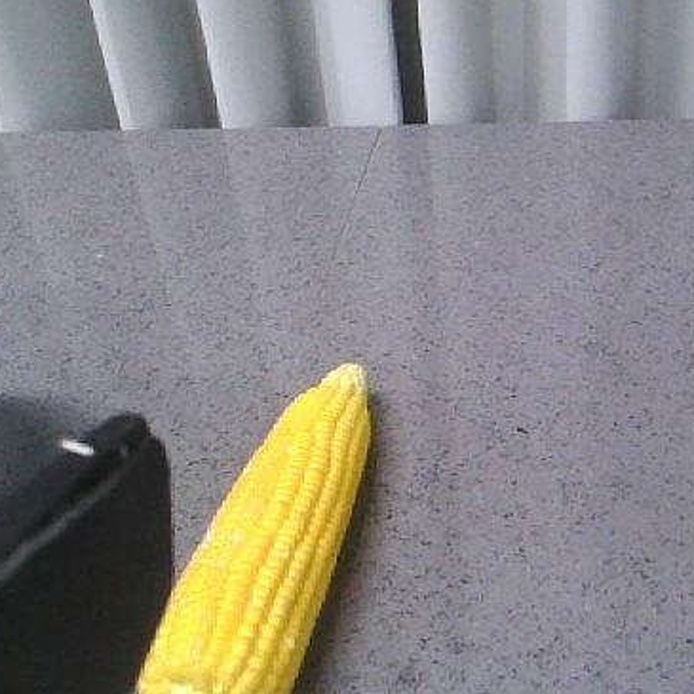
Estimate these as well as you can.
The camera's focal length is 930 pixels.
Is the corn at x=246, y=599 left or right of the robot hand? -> Left
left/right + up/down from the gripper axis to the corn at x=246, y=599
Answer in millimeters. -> 74 mm to the left, 161 mm down
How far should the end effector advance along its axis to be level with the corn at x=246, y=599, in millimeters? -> 154 mm
